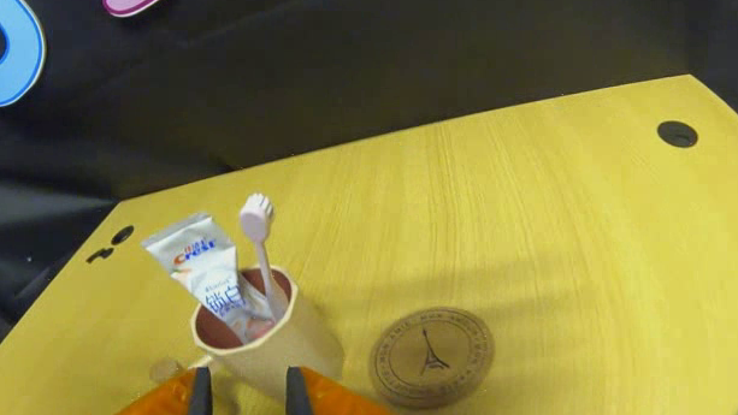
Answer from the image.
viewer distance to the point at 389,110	19.3 inches
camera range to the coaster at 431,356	10.6 inches
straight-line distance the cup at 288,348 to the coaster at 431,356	4.5 inches
